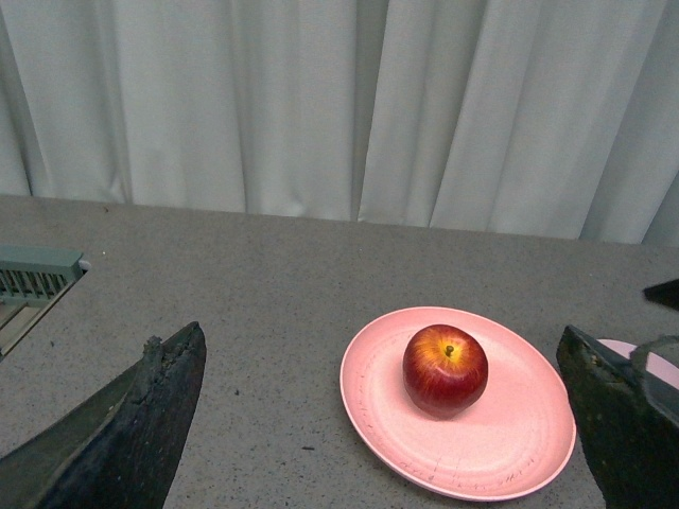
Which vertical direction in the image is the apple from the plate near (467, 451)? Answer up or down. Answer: up
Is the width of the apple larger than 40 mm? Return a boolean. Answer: true
